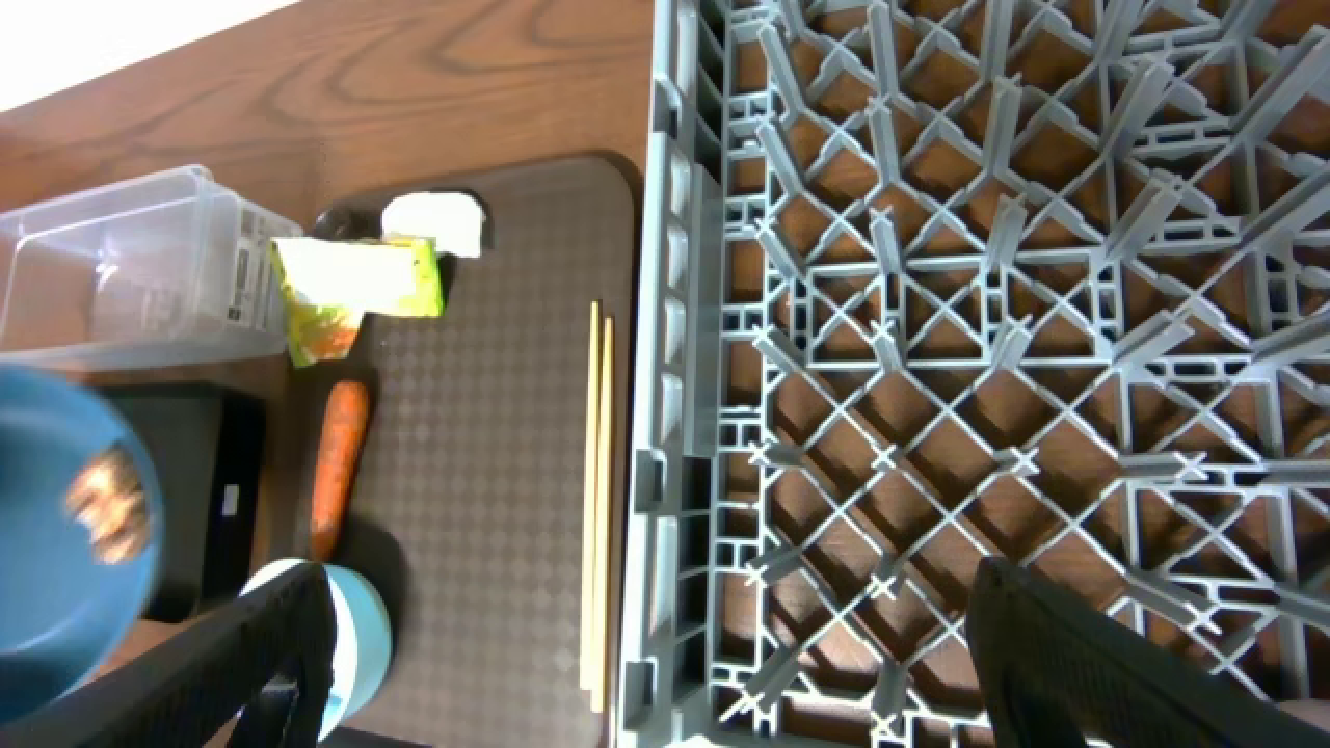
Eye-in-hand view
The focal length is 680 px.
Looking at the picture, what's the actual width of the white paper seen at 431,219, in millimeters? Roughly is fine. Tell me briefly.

Around 39 mm, I'd say.

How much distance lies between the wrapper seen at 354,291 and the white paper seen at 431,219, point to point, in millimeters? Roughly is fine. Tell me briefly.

Somewhere around 79 mm.

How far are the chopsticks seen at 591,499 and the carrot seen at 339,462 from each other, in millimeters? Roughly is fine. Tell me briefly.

I'd say 201 mm.

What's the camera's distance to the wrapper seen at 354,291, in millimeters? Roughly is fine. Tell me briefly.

About 492 mm from the camera.

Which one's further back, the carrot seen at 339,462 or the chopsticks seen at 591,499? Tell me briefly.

the carrot

